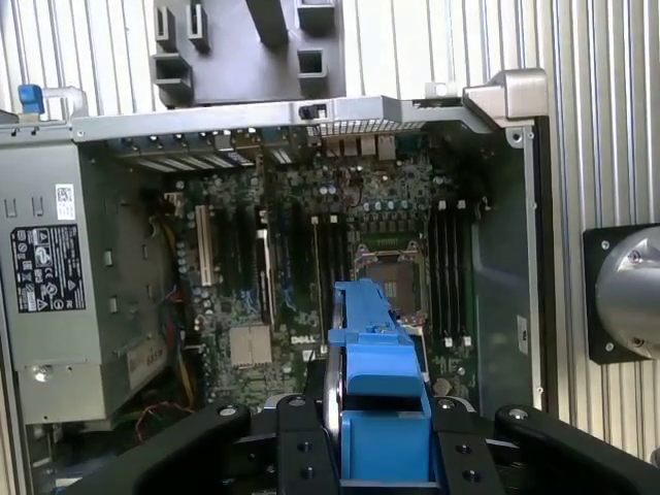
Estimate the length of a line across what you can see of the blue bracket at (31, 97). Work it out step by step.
Real size ~ 2.0 cm
Edge pixels: (31, 85), (31, 113)
Apparent size = 113 - 85 = 28 px
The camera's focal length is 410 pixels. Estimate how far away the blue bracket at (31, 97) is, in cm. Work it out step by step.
Depth = focal length * real size / apparent size = 410 * 2.0 / 28 = 29.3 cm
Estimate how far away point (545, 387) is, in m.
0.317
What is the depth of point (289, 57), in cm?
45.0
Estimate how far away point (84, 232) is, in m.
0.304
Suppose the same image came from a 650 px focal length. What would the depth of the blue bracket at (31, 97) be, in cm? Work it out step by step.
Depth = focal length * real size / apparent size = 650 * 2.0 / 28 = 46.4 cm
